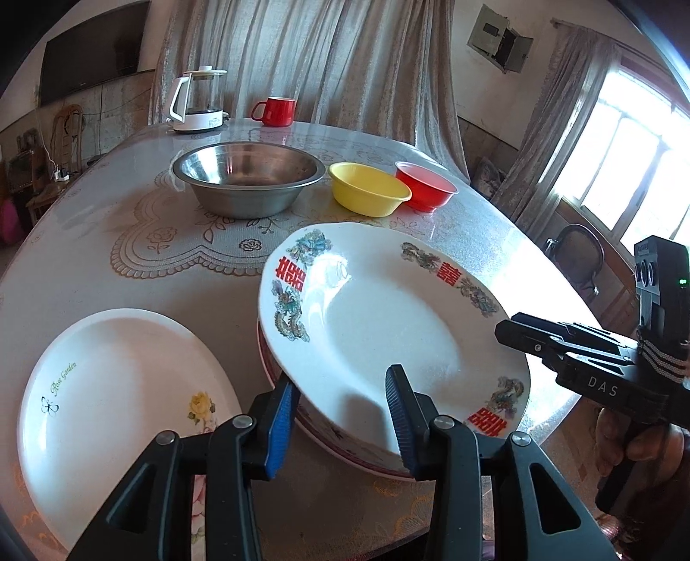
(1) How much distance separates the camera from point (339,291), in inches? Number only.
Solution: 7.6
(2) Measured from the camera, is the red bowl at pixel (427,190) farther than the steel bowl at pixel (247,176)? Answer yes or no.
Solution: Yes
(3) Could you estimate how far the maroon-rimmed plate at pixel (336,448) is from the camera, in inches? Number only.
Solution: 4.3
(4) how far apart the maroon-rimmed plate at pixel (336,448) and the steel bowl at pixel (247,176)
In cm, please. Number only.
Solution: 31.9
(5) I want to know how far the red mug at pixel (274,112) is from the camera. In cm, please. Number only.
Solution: 57.7
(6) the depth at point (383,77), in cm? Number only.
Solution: 132.6
